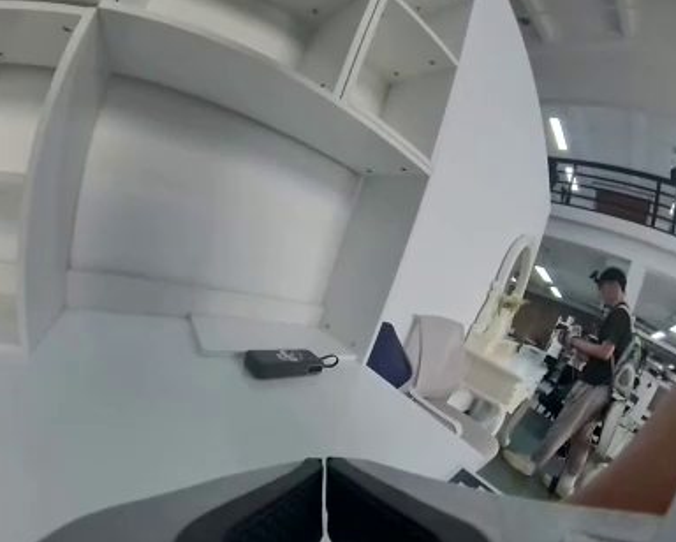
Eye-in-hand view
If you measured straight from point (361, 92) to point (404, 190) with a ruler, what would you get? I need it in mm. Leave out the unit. 339
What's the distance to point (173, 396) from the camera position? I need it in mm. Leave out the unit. 307
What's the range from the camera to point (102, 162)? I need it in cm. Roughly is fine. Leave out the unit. 44
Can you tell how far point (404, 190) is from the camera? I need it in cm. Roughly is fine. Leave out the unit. 68
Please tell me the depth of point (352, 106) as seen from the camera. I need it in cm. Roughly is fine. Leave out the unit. 47
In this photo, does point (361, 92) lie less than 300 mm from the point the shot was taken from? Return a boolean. False
